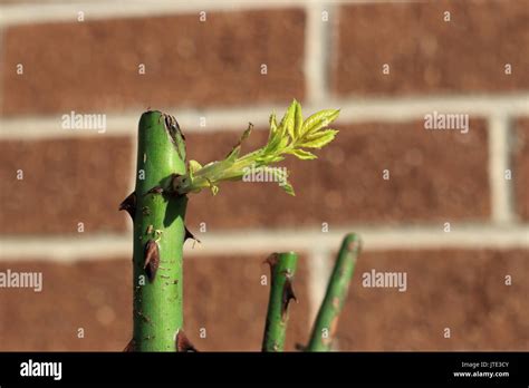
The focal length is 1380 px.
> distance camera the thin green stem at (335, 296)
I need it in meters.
The thin green stem at (335, 296) sits about 0.486 meters away.
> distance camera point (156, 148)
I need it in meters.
Point (156, 148) sits about 0.392 meters away.
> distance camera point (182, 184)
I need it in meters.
Point (182, 184) sits about 0.386 meters away.
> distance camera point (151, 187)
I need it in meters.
Point (151, 187) sits about 0.388 meters away.
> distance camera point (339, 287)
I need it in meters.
Point (339, 287) sits about 0.487 meters away.
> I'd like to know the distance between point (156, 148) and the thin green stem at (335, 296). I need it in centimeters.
Close to 12.0 centimeters.
